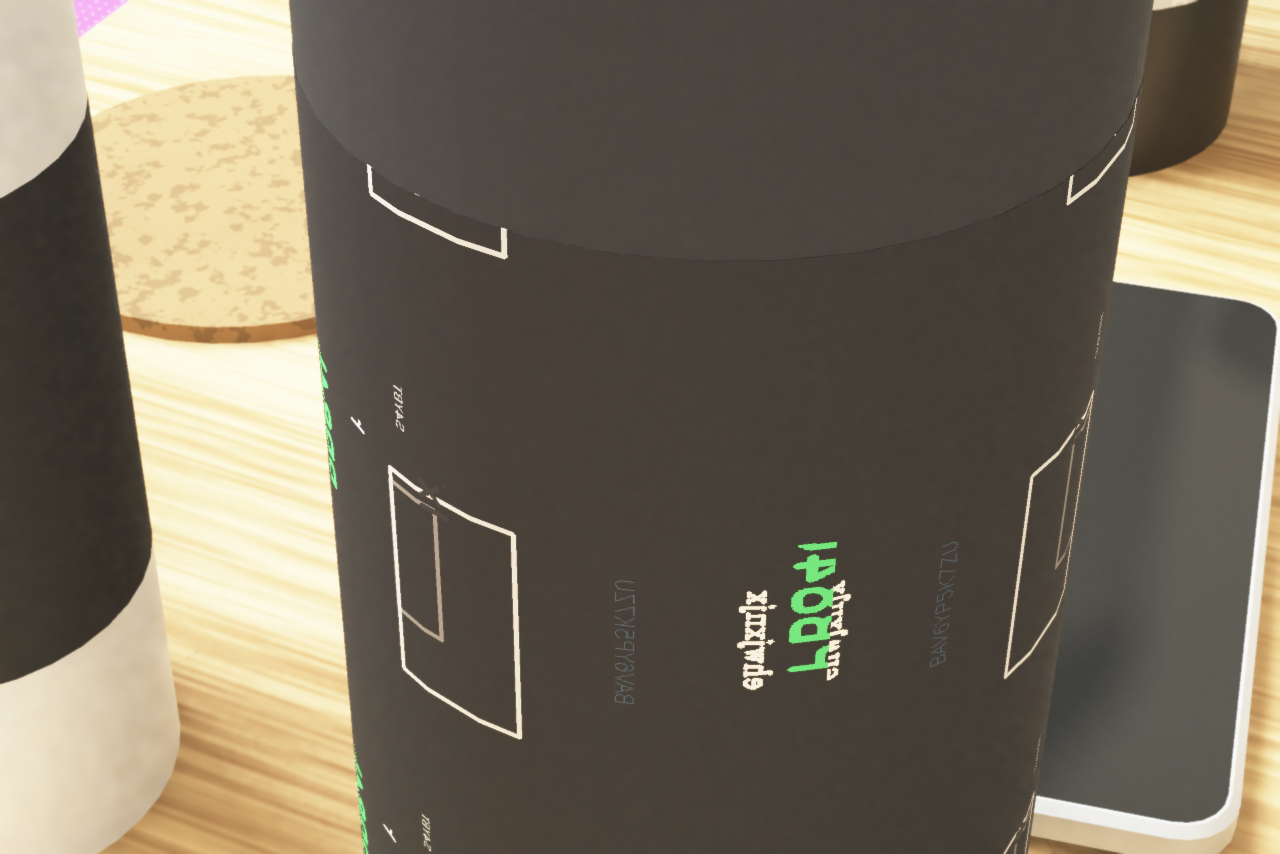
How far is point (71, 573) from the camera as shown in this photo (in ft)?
1.125

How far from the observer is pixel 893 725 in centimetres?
26.5

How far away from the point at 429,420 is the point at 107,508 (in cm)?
11.2

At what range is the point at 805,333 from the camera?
0.229 metres

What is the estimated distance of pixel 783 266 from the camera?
0.224 metres

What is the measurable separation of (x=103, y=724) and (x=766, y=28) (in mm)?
193

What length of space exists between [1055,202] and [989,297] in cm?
1.1

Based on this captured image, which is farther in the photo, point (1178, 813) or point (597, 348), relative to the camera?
point (1178, 813)

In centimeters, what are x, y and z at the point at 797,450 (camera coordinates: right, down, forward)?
(1.5, 0.2, 23.7)

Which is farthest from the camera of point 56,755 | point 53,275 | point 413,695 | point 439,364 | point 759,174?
point 56,755

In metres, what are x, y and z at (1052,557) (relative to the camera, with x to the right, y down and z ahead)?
(0.046, 0.014, 0.273)

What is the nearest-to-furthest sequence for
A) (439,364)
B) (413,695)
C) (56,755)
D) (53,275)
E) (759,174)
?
(759,174), (439,364), (413,695), (53,275), (56,755)

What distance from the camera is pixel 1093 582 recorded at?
0.412 m

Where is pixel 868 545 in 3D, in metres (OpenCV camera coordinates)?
(0.023, 0.012, 0.247)

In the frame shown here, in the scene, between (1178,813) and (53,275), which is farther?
(1178,813)

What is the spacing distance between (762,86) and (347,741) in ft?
0.673

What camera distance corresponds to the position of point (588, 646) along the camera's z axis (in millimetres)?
254

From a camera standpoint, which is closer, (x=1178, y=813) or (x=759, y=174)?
(x=759, y=174)

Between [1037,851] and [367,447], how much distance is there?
15.8 centimetres

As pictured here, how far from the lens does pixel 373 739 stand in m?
0.292

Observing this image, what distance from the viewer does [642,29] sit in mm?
210

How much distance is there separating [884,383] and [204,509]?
0.747 feet

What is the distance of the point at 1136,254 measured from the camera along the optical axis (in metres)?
0.506
